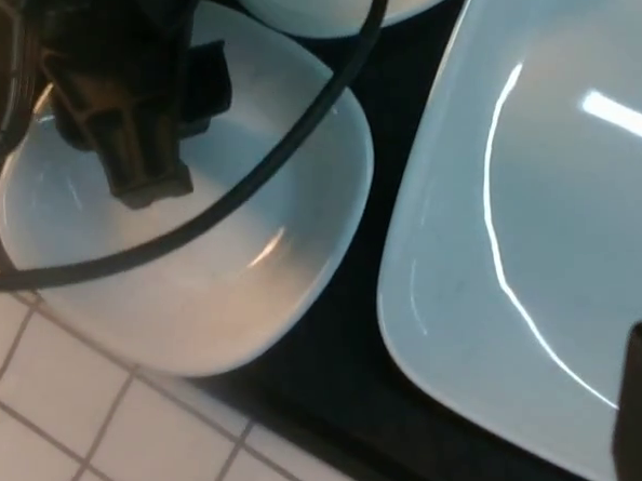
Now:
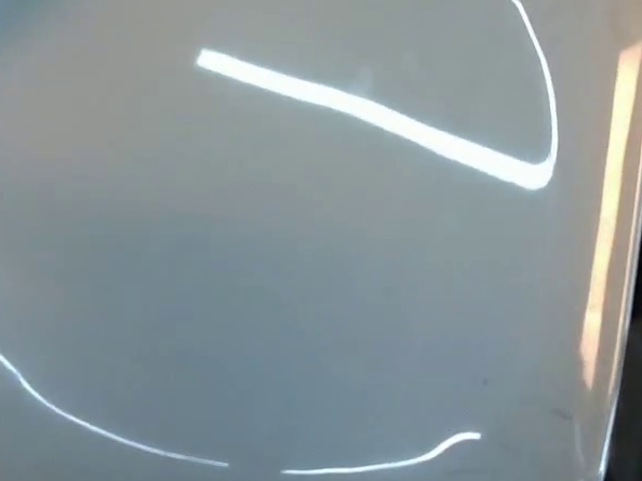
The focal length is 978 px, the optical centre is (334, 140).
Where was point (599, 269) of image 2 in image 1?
out of view
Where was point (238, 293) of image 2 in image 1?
out of view
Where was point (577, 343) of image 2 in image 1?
out of view
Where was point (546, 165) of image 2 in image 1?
out of view
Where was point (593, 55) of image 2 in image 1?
out of view
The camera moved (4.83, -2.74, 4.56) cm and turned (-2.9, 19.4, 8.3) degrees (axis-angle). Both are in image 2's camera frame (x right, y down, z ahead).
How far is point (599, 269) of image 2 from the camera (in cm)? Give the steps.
Match in image 1: out of view, so can't triangulate
Estimated depth ≈ 33.1 cm
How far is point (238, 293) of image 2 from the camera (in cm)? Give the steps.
Match in image 1: out of view, so can't triangulate
Estimated depth ≈ 31.9 cm
